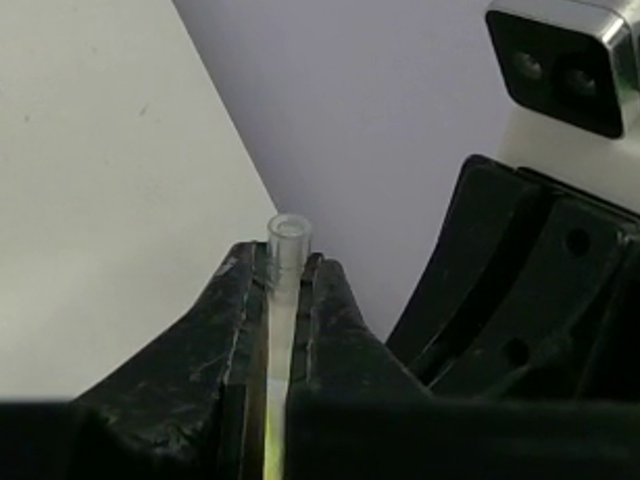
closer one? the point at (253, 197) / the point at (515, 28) the point at (515, 28)
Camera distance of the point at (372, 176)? roughly 81.1 cm
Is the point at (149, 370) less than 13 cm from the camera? yes
